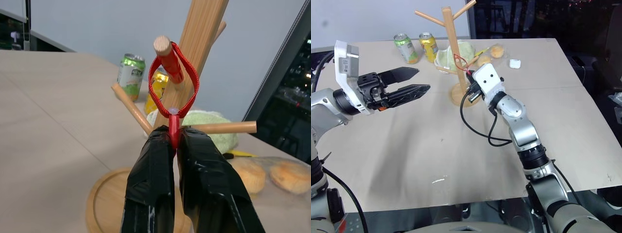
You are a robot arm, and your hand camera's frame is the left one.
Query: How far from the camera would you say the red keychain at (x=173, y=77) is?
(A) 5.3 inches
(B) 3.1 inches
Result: A
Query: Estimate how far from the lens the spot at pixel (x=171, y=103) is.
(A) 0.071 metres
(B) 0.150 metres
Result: B
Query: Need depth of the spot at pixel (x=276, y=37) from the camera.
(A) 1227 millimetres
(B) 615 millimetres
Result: B
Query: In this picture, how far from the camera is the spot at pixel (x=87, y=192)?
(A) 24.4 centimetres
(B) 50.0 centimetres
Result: A
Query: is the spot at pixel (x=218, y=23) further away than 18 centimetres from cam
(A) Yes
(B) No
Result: B
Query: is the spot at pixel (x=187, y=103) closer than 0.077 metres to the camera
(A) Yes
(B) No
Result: B
